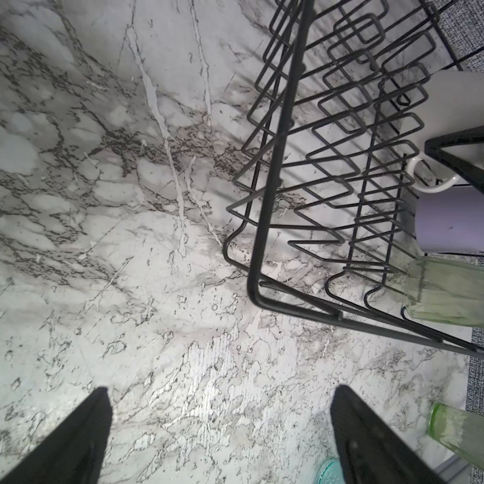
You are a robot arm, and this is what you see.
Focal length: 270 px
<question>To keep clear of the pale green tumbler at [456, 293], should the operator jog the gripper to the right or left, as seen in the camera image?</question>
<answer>Left.</answer>
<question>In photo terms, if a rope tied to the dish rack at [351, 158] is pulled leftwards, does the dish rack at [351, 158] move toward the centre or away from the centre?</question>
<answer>Toward the centre.</answer>
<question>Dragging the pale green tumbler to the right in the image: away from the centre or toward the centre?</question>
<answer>Away from the centre.</answer>
